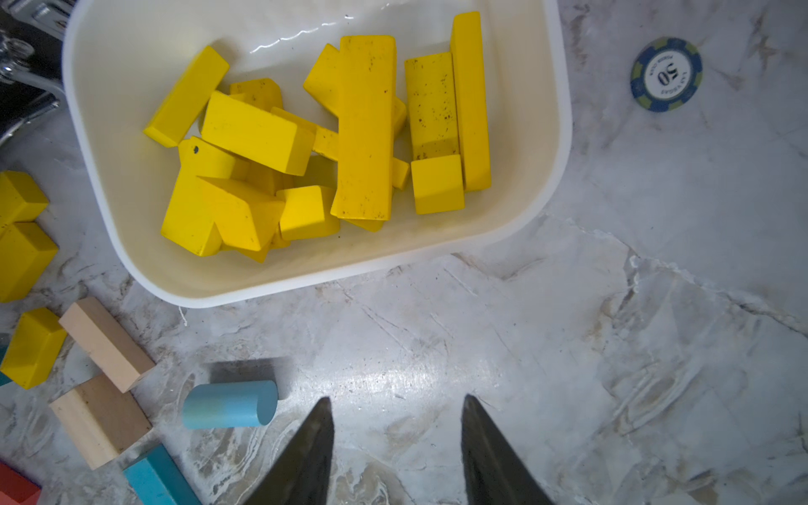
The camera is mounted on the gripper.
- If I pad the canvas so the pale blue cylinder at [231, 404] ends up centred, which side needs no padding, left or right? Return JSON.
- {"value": "right"}
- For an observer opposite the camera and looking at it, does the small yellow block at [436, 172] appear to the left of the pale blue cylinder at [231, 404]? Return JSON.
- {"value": "yes"}
